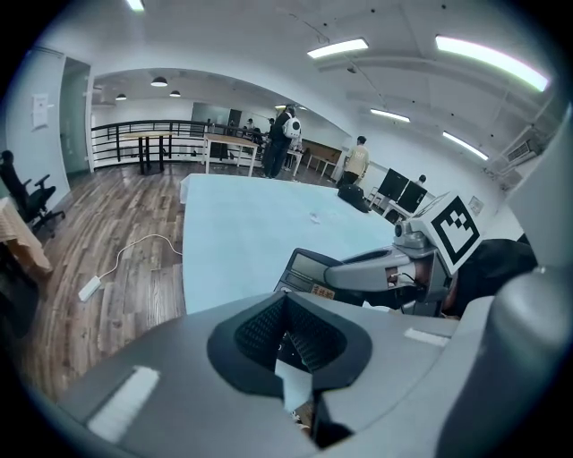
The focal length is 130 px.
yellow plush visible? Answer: No
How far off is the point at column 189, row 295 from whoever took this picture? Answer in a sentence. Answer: The point at column 189, row 295 sits about 0.17 m away.
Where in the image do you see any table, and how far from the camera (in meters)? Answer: column 295, row 153, 3.66 m
